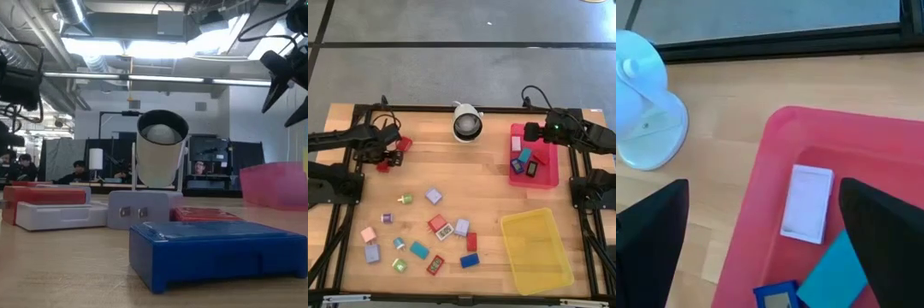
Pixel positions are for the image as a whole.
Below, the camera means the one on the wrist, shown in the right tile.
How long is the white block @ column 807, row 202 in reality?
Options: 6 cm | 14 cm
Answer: 6 cm
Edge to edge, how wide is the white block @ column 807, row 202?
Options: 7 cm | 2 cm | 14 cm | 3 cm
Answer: 3 cm
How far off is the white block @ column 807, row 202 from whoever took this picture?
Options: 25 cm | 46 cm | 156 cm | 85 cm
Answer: 25 cm
